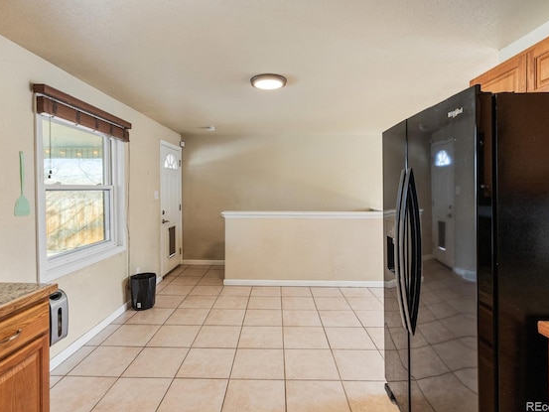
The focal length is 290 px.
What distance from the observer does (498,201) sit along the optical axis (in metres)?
1.06

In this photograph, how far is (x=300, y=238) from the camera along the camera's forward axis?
13.5 feet

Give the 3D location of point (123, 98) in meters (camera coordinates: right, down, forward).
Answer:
(-1.57, -1.12, 3.04)

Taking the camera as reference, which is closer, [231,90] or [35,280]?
[35,280]

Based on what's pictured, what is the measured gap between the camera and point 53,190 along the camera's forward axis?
234 cm

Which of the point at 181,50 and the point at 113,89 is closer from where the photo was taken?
the point at 181,50

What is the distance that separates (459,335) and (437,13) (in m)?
1.61

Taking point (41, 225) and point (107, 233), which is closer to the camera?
point (41, 225)

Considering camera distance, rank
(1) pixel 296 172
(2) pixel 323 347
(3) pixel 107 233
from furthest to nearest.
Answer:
(1) pixel 296 172 > (3) pixel 107 233 > (2) pixel 323 347

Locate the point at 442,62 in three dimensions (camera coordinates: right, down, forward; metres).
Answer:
(1.27, -1.09, 2.22)

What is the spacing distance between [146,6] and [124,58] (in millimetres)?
723

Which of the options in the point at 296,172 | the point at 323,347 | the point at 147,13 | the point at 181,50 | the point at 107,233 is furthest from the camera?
the point at 296,172

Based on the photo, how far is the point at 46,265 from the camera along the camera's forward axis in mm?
2136

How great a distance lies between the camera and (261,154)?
208 inches

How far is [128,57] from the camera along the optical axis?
6.81ft

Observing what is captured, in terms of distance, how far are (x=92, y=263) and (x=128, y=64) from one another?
176cm

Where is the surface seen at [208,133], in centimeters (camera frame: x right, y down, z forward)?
(-114, -126, 509)

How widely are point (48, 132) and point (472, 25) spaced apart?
9.82ft

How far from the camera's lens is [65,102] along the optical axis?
88.3 inches

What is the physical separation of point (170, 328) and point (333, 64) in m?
2.77

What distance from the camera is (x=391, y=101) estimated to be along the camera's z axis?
3.28 meters

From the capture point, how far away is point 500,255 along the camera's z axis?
1.07 metres

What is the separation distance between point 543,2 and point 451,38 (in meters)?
0.44
